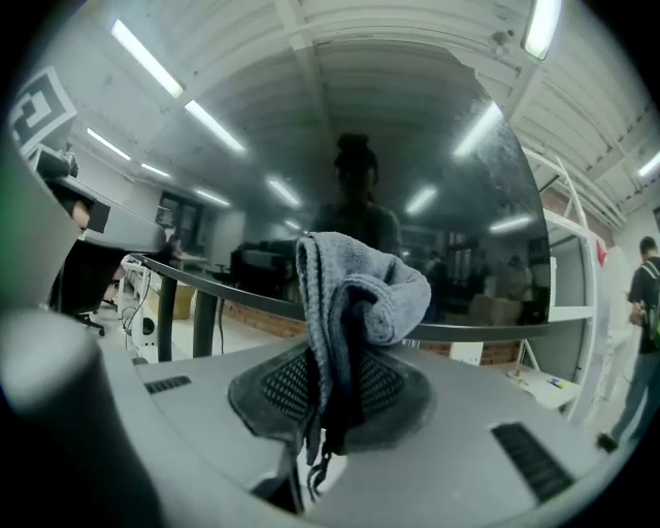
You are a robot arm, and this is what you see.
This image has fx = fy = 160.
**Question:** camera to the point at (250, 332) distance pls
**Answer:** Looks like 37.6 in.

